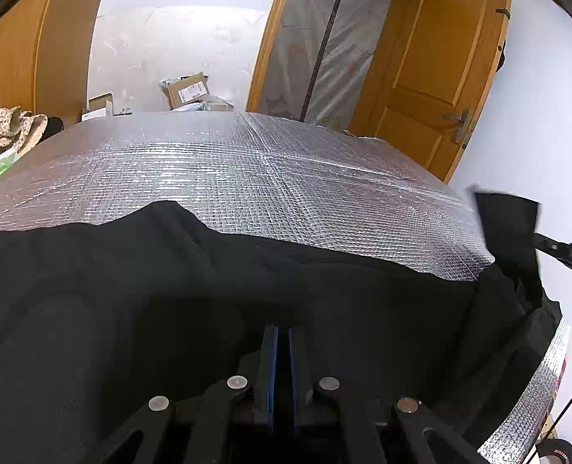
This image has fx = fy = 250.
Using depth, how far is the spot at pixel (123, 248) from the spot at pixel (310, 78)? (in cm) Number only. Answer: 178.1
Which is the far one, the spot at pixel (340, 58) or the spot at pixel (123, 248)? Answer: spot at pixel (340, 58)
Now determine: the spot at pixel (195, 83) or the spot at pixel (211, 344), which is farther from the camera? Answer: spot at pixel (195, 83)
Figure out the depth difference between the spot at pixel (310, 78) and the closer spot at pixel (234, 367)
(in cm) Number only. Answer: 141.9
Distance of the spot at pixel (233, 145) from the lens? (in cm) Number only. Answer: 33.9
